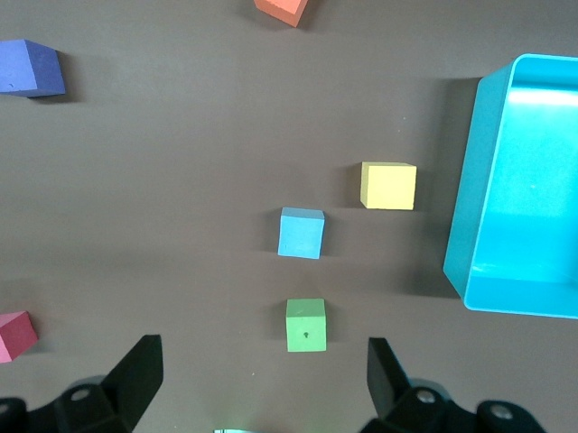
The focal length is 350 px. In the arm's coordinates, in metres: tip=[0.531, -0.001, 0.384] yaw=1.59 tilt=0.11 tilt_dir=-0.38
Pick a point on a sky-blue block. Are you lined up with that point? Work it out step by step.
Sky-blue block: pixel (302, 225)
Going straight down, the gripper lands at: (292, 203)
Error right in the picture ≈ 0.015 m
Error up in the picture ≈ -0.022 m
Picture right, in the arm's axes = (cos(yaw), sin(yaw)) = (cos(1.59), sin(1.59)) = (-0.019, 1.000)
Picture up, in the arm's axes = (-sin(yaw), cos(yaw)) = (-1.000, -0.019)
Move = error right * picture right + error up * picture up = 0.015 * (-0.019, 1.000) + (-0.022) * (-1.000, -0.019) = (0.022, 0.015) m
New position = tip + move = (0.531, -0.001) + (0.022, 0.015) = (0.553, 0.014) m
Distance to move = sqrt(0.022^2 + 0.015^2) = 0.027 m
Lined up (within 0.02 m)? 0.027 >= 0.02, so no
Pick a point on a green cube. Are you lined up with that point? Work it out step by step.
Green cube: pixel (305, 313)
Going straight down, the gripper lands at: (292, 203)
Error right in the picture ≈ 0.020 m
Error up in the picture ≈ -0.165 m
Picture right, in the arm's axes = (cos(yaw), sin(yaw)) = (cos(1.59), sin(1.59)) = (-0.019, 1.000)
Picture up, in the arm's axes = (-sin(yaw), cos(yaw)) = (-1.000, -0.019)
Move = error right * picture right + error up * picture up = 0.020 * (-0.019, 1.000) + (-0.165) * (-1.000, -0.019) = (0.165, 0.023) m
New position = tip + move = (0.531, -0.001) + (0.165, 0.023) = (0.696, 0.022) m
Distance to move = sqrt(0.165^2 + 0.023^2) = 0.167 m
Lined up (within 0.02 m)? 0.167 >= 0.02, so no
